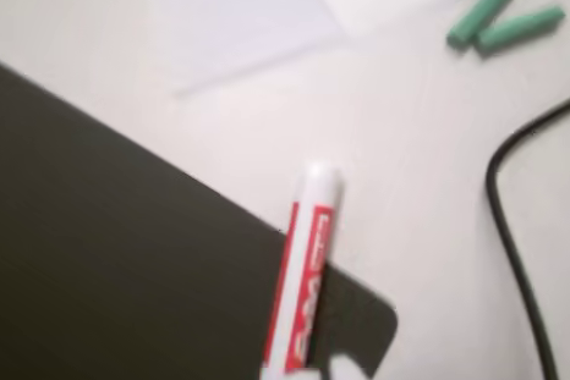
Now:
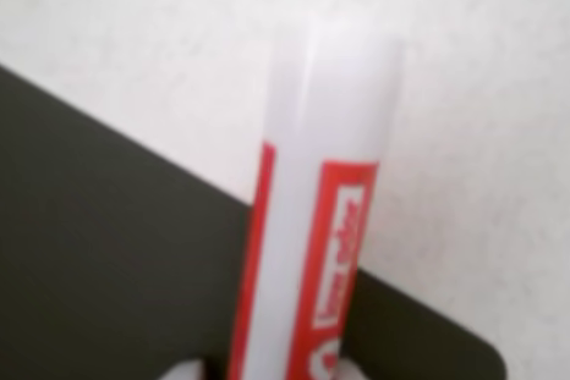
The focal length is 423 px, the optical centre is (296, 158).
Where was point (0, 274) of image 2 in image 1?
[192, 275]
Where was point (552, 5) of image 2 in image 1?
[396, 175]
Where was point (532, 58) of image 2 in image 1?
[392, 193]
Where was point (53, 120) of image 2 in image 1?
[223, 213]
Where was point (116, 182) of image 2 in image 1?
[243, 237]
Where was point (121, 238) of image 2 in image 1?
[242, 259]
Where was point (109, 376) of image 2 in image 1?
[229, 325]
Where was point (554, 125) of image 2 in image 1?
[404, 217]
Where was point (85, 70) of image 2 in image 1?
[236, 196]
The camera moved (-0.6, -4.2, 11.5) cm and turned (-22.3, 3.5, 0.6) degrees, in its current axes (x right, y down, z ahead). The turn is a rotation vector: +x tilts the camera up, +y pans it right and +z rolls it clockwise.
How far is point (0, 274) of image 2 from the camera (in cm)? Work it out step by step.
Same point in image 1: (192, 275)
Lens distortion: small
Corrected for the turn = (192, 275) rotated by (22.3, -3.5, -0.6) degrees = (168, 109)
Parallax in x = 168 - 0 = 168 px
Pixels from centre = 168 - 296 = -128 px
Depth = (focal length * move right - pixels from centre * move ahead) / parallax = (423 * (-0.6) - (-128) * 11.5) / 168 = (-253.8 - (-1472)) / 168 = 1218.2 / 168 = 7.3 cm
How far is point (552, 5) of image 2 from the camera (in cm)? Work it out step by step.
Same point in image 1: (396, 175)
Lens distortion: small
Corrected for the turn = (396, 175) rotated by (22.3, -3.5, -0.6) degrees = (373, 4)
Parallax in x = 373 - 552 = -179 px
Pixels from centre = 373 - 296 = 77 px
Depth = (focal length * move right - pixels from centre * move ahead) / parallax = (423 * (-0.6) - 77 * 11.5) / (-179) = (-253.8 - 885.5) / (-179) = -1139.3 / (-179) = 6.4 cm
